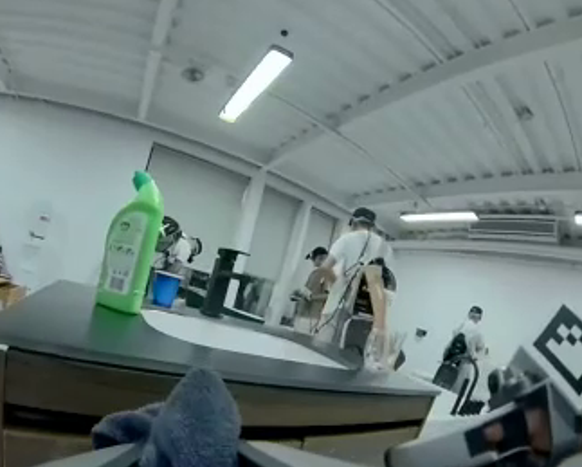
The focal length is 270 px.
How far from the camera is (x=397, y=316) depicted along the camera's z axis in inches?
210.87

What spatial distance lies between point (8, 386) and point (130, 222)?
30.1 cm

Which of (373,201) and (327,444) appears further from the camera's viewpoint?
(373,201)

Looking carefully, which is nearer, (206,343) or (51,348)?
(51,348)

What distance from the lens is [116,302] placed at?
0.34m

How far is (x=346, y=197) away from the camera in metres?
5.21

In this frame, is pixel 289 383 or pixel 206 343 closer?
pixel 289 383

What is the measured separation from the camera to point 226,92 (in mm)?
3011

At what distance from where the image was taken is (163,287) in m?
0.56

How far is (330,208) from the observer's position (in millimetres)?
5265

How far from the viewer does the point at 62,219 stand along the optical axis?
8.594ft

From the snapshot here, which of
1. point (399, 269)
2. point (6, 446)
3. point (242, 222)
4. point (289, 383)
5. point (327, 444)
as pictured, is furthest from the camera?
point (399, 269)

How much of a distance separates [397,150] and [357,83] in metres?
1.12

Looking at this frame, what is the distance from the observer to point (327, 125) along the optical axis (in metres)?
3.11

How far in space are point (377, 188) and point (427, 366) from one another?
305.3 centimetres

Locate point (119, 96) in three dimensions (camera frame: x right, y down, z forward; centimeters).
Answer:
(-197.9, -190.7, 303.0)

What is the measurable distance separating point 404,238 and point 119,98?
5.35 meters

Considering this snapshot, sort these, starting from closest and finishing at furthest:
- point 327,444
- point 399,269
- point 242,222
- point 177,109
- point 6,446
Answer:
point 6,446, point 327,444, point 177,109, point 242,222, point 399,269

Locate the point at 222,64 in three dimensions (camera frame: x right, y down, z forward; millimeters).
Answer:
(-538, -1680, 2580)

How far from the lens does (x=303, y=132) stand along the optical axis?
361.4 centimetres

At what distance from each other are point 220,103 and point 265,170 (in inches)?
55.28

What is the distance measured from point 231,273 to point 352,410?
441 mm

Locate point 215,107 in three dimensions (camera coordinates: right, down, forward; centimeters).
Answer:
(-81.6, -157.3, 329.2)
